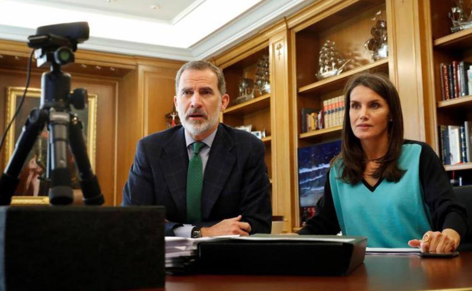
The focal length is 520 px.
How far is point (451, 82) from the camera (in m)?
3.539
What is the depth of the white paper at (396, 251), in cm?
134.5
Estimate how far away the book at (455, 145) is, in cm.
341.8
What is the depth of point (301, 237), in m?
0.818
